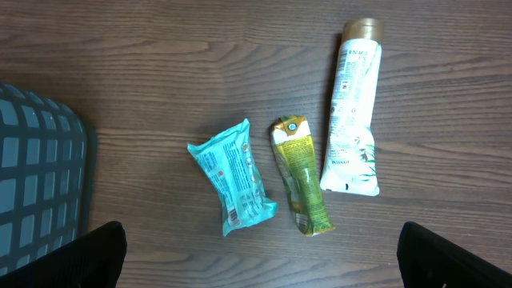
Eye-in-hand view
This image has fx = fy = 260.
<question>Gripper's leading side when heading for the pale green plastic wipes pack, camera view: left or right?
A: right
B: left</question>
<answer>B</answer>
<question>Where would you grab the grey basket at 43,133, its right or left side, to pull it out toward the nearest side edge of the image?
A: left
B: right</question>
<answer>A</answer>
